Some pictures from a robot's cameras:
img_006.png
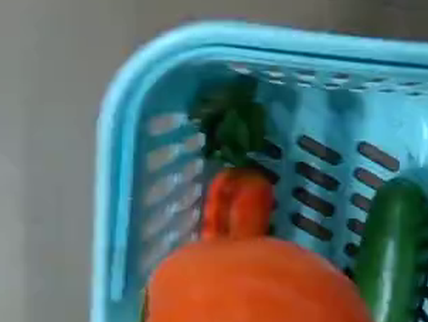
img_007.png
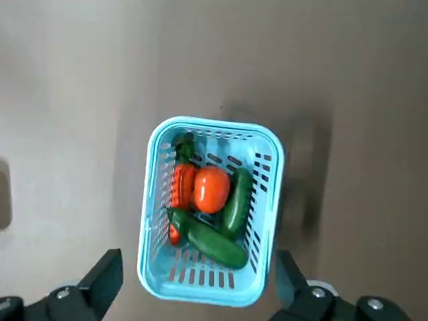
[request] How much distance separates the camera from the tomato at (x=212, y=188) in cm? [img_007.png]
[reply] It's about 46.1 cm away.
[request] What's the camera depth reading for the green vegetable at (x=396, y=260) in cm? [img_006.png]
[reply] Roughly 33.3 cm from the viewpoint.
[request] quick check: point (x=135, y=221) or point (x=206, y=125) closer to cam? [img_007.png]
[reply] That would be point (x=206, y=125).
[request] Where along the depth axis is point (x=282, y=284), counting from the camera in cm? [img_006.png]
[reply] The depth is 12.7 cm.
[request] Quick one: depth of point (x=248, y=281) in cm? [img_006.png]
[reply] 12.9 cm, roughly.
